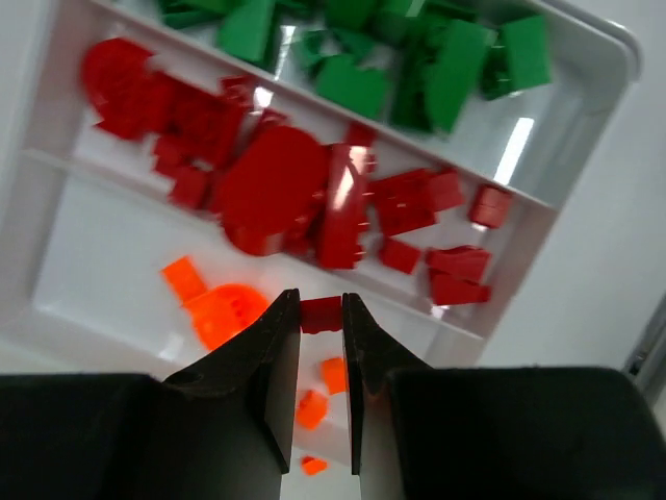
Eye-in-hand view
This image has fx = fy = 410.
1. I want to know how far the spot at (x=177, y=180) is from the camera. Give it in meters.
0.219 meters
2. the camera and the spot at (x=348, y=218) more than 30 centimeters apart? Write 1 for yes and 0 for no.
0
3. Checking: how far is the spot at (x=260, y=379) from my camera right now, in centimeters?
7.3 centimeters
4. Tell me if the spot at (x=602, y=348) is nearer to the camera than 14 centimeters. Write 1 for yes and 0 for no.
0
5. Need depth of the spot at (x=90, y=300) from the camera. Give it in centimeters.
25.0 centimeters
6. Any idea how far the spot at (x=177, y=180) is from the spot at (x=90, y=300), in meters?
0.100 meters
